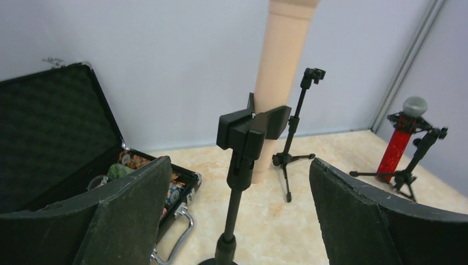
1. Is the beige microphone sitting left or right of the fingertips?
right
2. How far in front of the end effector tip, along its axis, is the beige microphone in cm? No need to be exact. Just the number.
10
